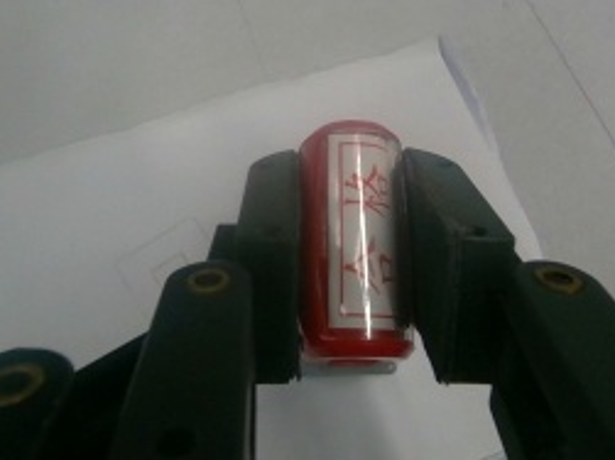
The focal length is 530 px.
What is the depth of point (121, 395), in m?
0.066
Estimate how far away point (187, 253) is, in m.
0.137
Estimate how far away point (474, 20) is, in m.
0.172
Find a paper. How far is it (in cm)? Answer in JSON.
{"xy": [57, 233], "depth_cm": 13.8}
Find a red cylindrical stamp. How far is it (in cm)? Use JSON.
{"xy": [356, 333], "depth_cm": 8.6}
